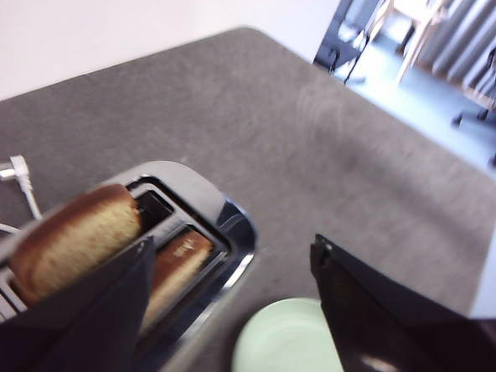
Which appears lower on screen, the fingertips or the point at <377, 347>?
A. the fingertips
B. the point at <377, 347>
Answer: B. the point at <377, 347>
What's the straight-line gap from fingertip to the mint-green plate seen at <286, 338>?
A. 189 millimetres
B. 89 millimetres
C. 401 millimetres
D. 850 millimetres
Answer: C. 401 millimetres
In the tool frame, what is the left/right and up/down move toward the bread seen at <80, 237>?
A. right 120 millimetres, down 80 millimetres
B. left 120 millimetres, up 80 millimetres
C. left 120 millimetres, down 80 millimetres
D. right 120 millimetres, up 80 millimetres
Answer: C. left 120 millimetres, down 80 millimetres
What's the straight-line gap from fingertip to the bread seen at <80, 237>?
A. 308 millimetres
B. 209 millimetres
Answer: B. 209 millimetres
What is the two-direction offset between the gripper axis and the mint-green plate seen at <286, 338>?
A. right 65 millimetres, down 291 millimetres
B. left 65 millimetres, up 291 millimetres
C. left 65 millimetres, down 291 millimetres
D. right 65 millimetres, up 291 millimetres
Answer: A. right 65 millimetres, down 291 millimetres
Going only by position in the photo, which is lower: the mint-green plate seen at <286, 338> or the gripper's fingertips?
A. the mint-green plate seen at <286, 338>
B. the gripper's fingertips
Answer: A. the mint-green plate seen at <286, 338>
